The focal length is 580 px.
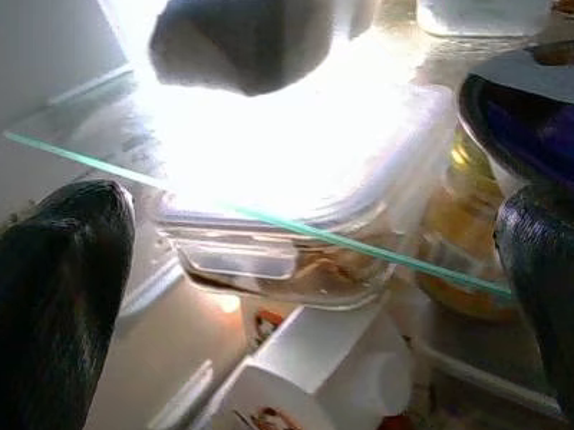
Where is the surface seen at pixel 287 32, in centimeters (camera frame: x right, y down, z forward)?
(0.0, -7.6, 23.6)

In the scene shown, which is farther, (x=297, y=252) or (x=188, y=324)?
(x=188, y=324)

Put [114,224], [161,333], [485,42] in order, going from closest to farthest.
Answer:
[114,224], [485,42], [161,333]

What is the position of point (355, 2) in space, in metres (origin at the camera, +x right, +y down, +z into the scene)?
(0.033, -0.102, 0.272)

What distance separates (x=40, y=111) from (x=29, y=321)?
0.232 metres

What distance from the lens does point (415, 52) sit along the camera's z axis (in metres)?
0.310

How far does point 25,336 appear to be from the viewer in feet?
0.204

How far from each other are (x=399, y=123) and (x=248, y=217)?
89mm

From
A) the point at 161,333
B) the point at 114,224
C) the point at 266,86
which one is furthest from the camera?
the point at 161,333

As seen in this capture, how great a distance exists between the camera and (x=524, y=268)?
0.310 ft

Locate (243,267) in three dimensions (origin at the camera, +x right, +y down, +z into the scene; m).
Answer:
(-0.022, 0.026, 0.296)

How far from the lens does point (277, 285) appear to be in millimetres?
298

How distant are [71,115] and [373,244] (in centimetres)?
15.9

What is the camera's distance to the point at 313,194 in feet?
0.879

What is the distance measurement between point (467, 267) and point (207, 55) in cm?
16.3

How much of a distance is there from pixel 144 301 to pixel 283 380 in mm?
118

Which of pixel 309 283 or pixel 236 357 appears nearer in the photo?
pixel 309 283

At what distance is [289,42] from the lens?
0.785 ft

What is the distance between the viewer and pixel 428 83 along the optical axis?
308mm

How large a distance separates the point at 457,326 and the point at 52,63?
0.777 ft

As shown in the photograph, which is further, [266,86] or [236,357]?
[236,357]

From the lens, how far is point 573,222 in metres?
0.081

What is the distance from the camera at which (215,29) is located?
0.232 metres
